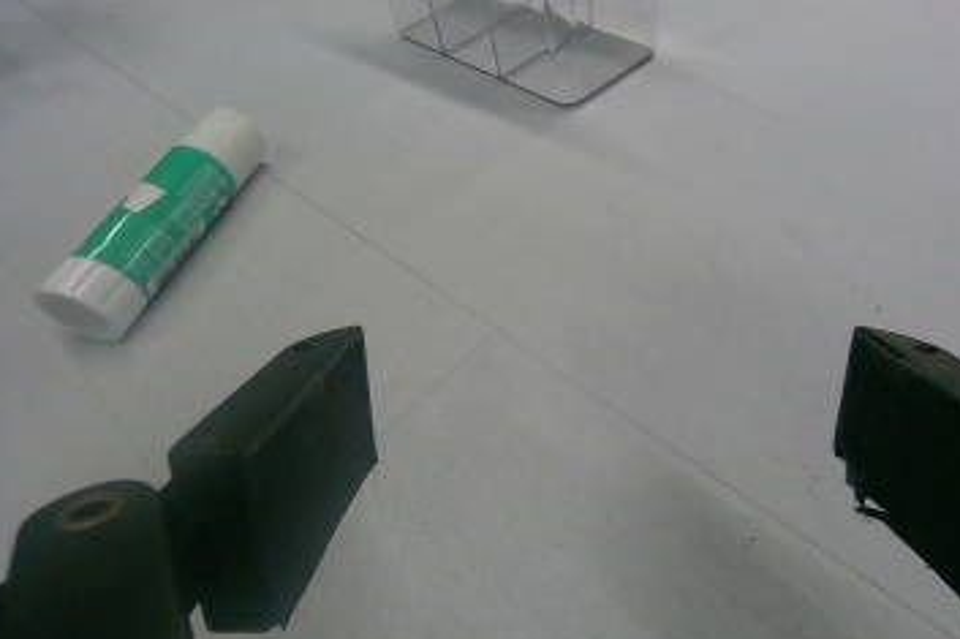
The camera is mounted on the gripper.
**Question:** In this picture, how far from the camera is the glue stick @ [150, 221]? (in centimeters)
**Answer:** Looks like 19.3 centimeters.

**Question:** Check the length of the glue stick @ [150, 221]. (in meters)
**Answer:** 0.097 meters or so.

